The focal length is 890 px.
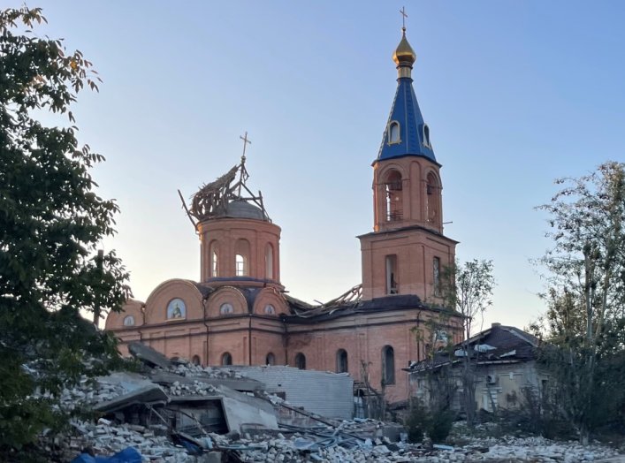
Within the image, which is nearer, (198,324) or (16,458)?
(16,458)

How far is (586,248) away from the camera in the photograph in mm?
24031

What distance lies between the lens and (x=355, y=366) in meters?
37.2

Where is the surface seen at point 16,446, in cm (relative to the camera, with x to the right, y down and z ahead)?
(-326, 237, 984)

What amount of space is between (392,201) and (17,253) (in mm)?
29611

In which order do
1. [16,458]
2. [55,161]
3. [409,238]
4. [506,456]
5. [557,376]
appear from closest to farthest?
1. [55,161]
2. [16,458]
3. [506,456]
4. [557,376]
5. [409,238]

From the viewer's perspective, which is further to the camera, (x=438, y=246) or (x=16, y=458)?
(x=438, y=246)

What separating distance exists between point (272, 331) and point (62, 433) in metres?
26.4

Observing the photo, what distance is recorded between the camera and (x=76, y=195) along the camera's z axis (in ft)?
34.9

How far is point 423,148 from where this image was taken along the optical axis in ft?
126

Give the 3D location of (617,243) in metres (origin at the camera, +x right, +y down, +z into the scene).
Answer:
(8.20, 0.32, 24.05)

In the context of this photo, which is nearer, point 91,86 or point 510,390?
point 91,86

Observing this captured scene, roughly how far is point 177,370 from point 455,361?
1112 cm

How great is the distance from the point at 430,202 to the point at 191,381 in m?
20.2

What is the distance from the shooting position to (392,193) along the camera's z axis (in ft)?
127

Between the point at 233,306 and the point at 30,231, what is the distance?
29191 mm

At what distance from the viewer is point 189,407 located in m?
19.6

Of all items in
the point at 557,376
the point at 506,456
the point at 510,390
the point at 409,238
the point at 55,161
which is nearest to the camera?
the point at 55,161

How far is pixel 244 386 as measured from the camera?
23.8 meters

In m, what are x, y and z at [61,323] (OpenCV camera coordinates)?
(-3.01, 1.11, 10.73)

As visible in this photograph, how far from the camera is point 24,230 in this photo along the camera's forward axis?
32.9ft

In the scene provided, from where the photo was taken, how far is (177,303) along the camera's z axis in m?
41.1

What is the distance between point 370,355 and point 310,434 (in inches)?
640
